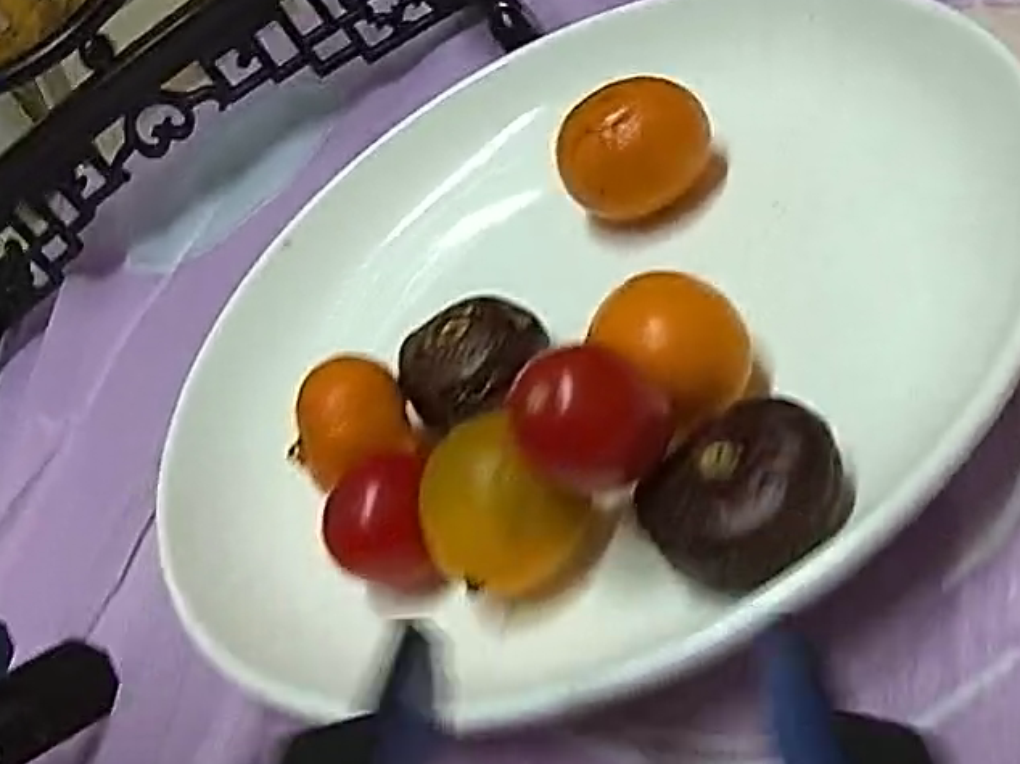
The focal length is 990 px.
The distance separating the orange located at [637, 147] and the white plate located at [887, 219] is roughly 7 centimeters.
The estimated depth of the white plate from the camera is 24 centimeters.
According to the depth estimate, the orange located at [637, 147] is 27 centimeters from the camera.
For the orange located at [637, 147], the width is 5 centimeters.
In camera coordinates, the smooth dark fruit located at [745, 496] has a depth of 18 centimeters.
